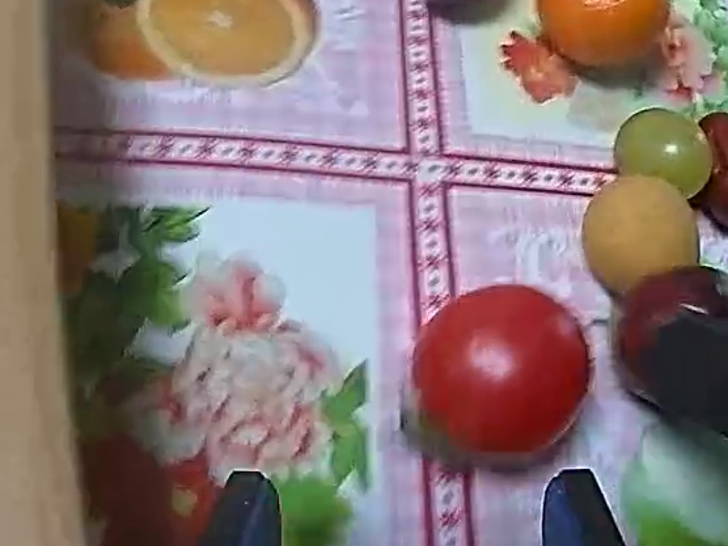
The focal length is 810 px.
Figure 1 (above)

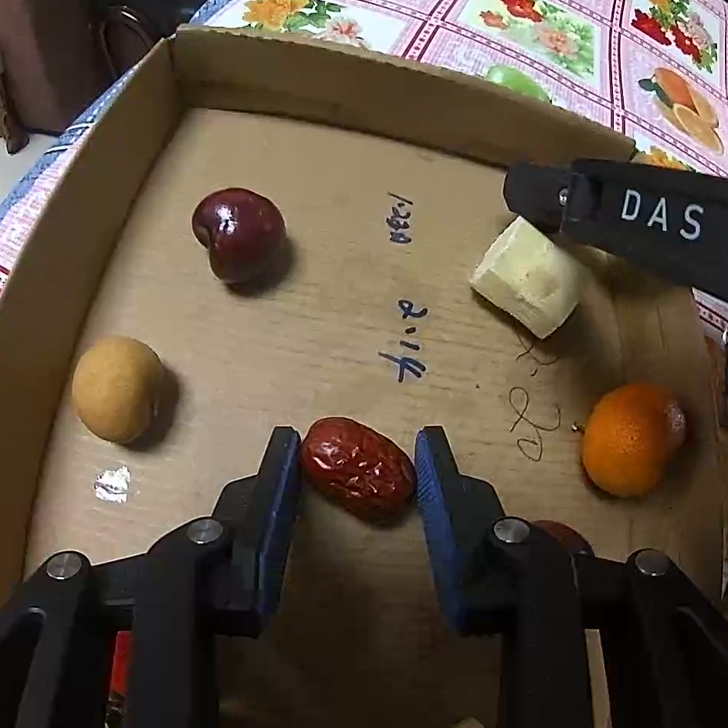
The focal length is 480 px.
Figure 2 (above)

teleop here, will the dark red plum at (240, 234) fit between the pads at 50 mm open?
yes

